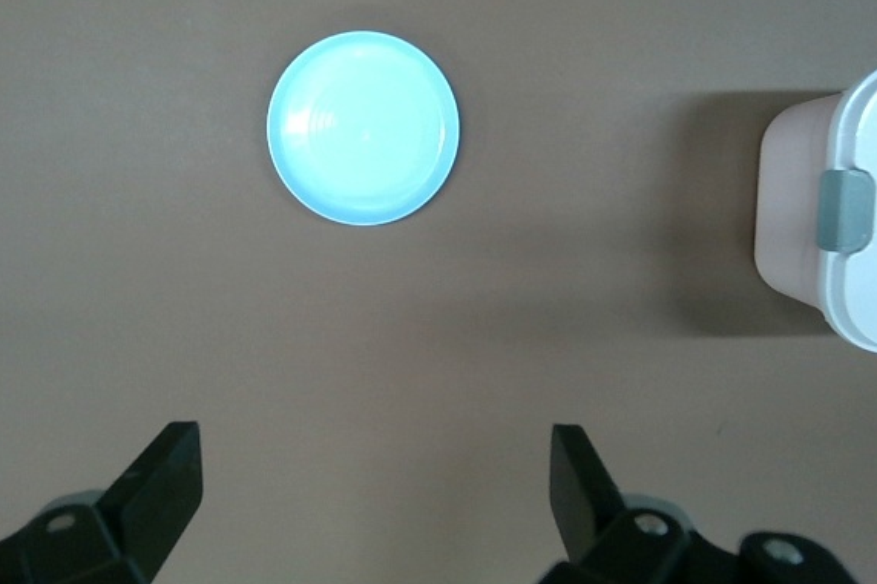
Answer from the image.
(1) The blue plate at pixel (364,129) width? I need it in cm.
Solution: 18.7 centimeters.
